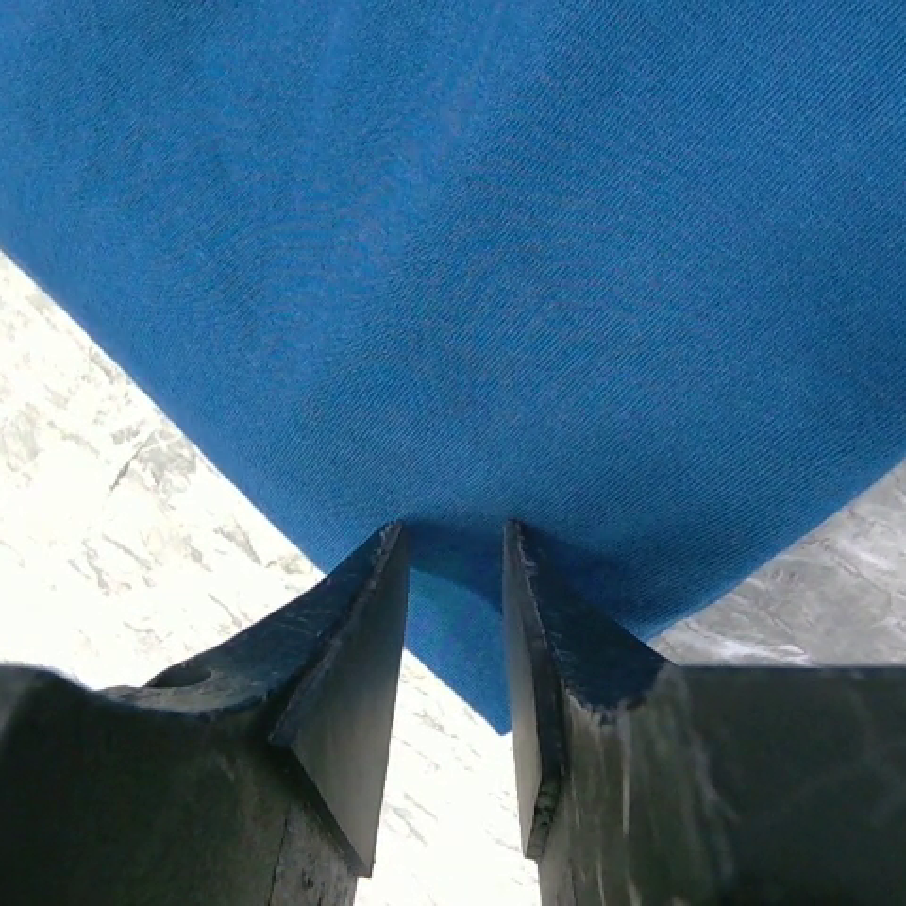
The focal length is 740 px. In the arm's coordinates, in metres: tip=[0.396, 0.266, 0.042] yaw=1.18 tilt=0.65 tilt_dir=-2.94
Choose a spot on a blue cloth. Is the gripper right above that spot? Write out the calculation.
Blue cloth: at (625, 274)
Spot straight below the gripper: (452, 541)
Gap right in the image ≈ 0.032 m
Gap up in the image ≈ 0.054 m
Image right, in the arm's axes = (cos(yaw), sin(yaw)) = (cos(1.18), sin(1.18)) = (0.381, 0.925)
Image up, in the arm's axes = (-sin(yaw), cos(yaw)) = (-0.925, 0.381)
Move = gap right × image right + gap up × image up = 0.032 × (0.381, 0.925) + 0.054 × (-0.925, 0.381) = (-0.038, 0.050) m
New position = tip + move = (0.396, 0.266) + (-0.038, 0.050) = (0.358, 0.316) m
Distance to move = √((-0.038)² + 0.050²) = 0.063 m
Lined up (within 0.02 m)? 0.063 ≥ 0.02, so no
